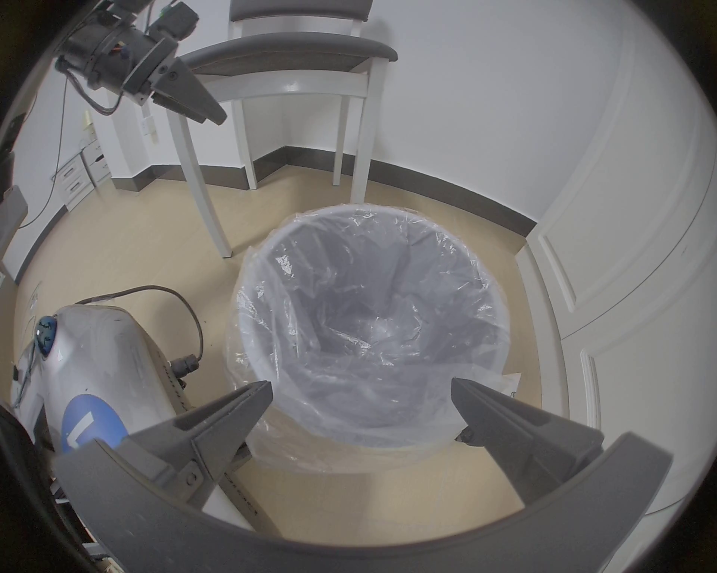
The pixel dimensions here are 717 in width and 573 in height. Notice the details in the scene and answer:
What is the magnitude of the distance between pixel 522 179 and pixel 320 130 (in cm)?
84.3

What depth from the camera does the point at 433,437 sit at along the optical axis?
93 millimetres

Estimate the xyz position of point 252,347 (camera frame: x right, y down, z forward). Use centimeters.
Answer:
(-6.9, 3.9, 11.2)

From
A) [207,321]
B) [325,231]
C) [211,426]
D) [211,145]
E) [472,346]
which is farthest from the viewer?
[211,145]

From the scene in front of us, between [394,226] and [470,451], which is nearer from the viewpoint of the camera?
[394,226]

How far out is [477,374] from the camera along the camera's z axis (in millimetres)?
123

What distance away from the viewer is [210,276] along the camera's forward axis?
1.335 ft

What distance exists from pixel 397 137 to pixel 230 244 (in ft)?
2.274

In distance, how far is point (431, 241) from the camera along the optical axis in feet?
0.703

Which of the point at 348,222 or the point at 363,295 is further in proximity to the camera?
the point at 363,295

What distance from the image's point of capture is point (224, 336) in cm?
33.3

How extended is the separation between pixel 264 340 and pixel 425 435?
11.7 cm

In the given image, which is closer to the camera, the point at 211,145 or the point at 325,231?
the point at 325,231

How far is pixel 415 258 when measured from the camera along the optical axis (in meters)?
0.229

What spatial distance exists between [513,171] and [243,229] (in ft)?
3.237

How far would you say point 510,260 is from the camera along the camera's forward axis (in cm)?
60.7

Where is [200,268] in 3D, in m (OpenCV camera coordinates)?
(-0.416, -0.050, 0.416)

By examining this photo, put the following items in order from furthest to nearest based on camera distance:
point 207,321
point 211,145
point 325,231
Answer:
point 211,145
point 207,321
point 325,231

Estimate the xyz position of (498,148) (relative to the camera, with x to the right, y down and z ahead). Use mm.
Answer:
(512, -511, 517)

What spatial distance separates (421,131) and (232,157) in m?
0.698

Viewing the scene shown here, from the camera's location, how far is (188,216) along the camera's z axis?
52.7 centimetres

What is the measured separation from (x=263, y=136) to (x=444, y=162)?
2.336 ft

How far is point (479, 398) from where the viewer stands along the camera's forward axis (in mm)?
65
